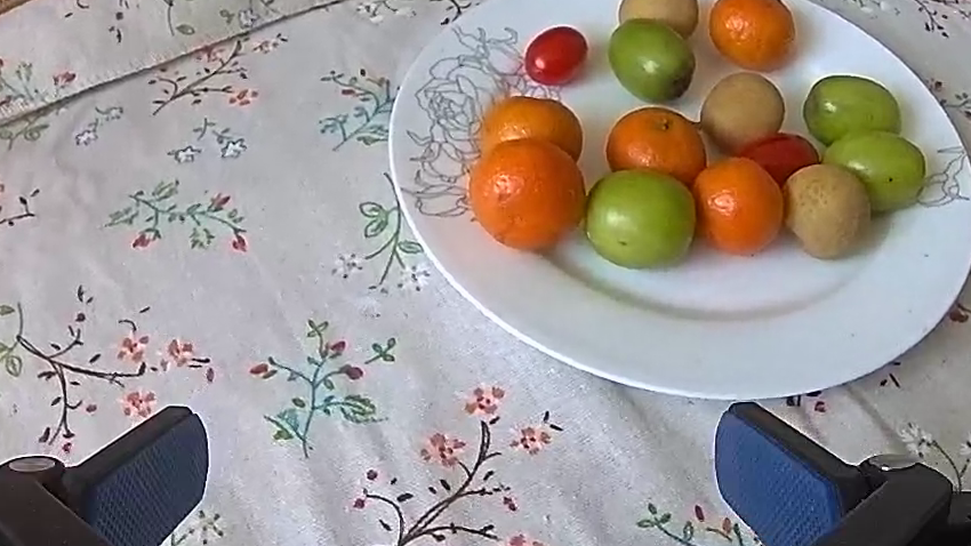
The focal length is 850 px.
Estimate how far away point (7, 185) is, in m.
0.293
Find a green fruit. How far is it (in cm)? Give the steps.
Pixel: (643, 217)
Endpoints: (585, 219), (695, 219)
Size in pixels = 695 - 585 = 110 px
True size: about 3.2 cm
Distance = focal length * true size / size in pixels = 850 * 3.2 / 110 = 24.7 cm
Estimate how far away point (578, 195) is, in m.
0.242
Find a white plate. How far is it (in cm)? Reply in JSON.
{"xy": [713, 326], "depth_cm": 23.4}
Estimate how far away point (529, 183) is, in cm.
23.4
